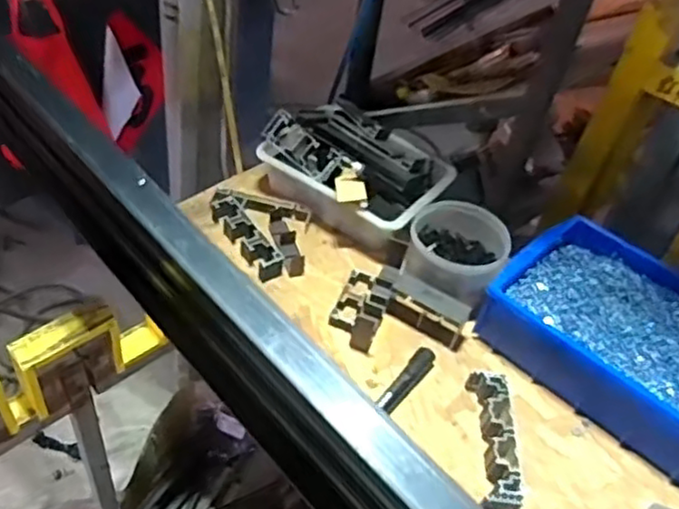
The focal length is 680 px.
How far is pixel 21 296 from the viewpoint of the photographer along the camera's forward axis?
2.071 meters

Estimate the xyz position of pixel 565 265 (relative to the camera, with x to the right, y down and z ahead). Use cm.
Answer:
(27.3, 1.5, 87.3)

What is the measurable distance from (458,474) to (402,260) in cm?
29.4

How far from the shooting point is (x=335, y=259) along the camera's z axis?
91.5 centimetres

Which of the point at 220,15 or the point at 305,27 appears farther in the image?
the point at 305,27

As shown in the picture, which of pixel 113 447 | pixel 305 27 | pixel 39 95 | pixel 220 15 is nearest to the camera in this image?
pixel 39 95

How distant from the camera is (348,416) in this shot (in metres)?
0.463

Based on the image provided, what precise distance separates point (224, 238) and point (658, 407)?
1.786 ft

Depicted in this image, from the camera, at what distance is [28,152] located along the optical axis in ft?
2.621

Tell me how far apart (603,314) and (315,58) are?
1742 mm

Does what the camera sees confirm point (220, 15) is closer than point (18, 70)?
No

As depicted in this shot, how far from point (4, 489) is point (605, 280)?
1.165m

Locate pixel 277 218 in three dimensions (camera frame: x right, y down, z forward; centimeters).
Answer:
(-8.8, -5.0, 94.3)

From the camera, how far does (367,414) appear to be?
46.7cm

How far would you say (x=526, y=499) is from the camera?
0.709 m

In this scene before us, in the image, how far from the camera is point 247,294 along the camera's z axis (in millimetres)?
517

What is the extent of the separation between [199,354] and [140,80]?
4.517 feet

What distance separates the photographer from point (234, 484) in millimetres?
1301

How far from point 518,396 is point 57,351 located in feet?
1.764

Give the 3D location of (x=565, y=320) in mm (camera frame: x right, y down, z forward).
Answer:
(254, 76, 812)

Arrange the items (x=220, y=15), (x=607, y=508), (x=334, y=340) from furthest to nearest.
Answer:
1. (x=220, y=15)
2. (x=334, y=340)
3. (x=607, y=508)

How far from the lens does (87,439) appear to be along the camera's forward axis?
927 millimetres

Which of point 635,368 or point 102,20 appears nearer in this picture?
point 635,368
